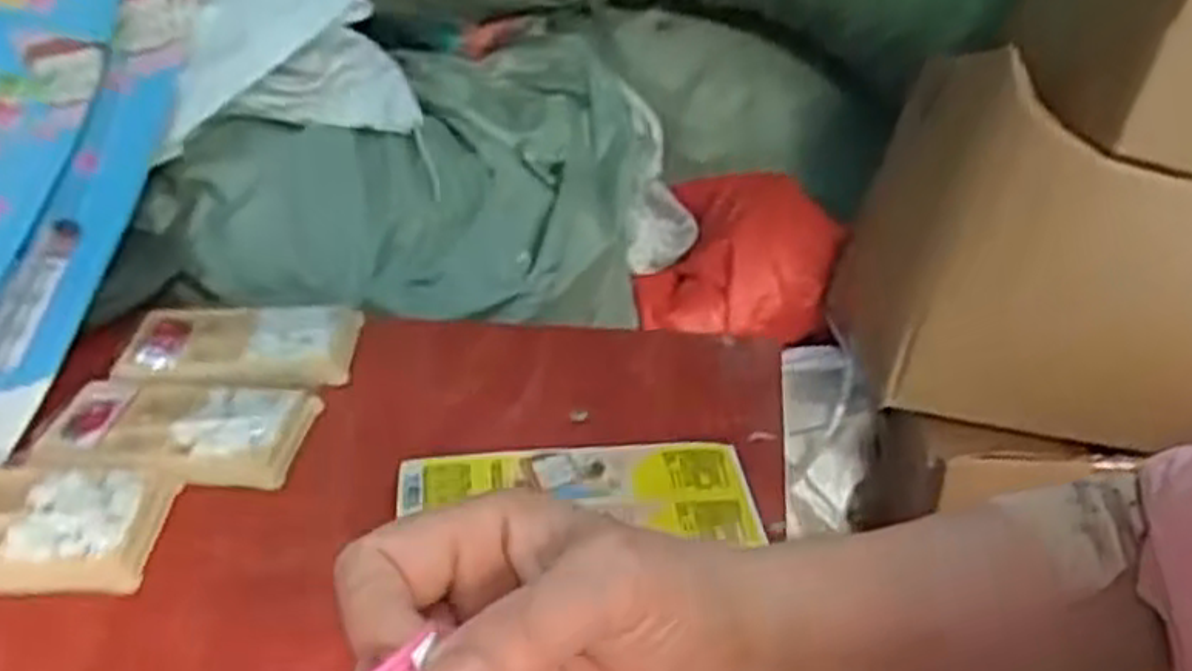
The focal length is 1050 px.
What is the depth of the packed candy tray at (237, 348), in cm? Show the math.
Edges: (125, 346), (356, 346)
Physical size ≈ 13.6 cm
Size in the image = 356 − 125 = 231 px
Depth = focal length × physical size / size in the image = 1050 × 13.6 / 231 = 61.8 cm
